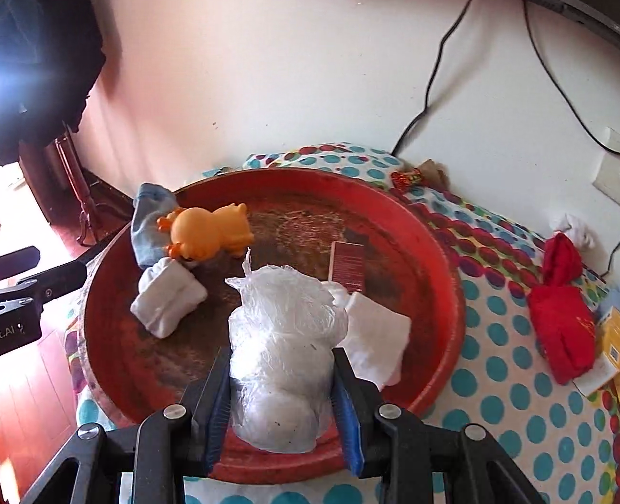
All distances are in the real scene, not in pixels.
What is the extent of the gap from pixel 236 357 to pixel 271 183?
0.29 meters

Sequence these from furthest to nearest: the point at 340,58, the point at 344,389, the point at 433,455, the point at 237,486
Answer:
the point at 340,58, the point at 237,486, the point at 344,389, the point at 433,455

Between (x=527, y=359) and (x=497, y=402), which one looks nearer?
(x=497, y=402)

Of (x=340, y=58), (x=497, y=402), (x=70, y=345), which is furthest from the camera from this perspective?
(x=340, y=58)

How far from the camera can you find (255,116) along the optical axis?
1.839 ft

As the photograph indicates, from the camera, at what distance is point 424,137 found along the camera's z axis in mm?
390

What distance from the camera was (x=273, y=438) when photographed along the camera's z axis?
0.07 metres

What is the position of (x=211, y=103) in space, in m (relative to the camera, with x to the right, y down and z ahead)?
(-0.224, -0.360, 0.611)

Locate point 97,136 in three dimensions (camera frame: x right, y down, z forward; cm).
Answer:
(-116.2, -69.1, 124.7)

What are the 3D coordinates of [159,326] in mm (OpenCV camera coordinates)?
(-114, 55, 197)

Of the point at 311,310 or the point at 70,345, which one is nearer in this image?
the point at 311,310

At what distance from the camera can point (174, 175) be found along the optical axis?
91.3 cm

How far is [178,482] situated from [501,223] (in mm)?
440

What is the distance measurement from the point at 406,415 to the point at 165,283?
192 millimetres

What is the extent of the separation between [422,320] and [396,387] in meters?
0.07

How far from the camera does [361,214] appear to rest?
1.109ft

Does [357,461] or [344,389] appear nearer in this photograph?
[357,461]

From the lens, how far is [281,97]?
0.50 m

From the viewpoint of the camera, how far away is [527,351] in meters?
0.21

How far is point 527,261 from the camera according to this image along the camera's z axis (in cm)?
29.9

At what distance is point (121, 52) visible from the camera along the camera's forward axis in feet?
2.27

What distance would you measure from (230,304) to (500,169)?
0.38m

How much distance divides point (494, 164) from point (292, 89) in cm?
35.3
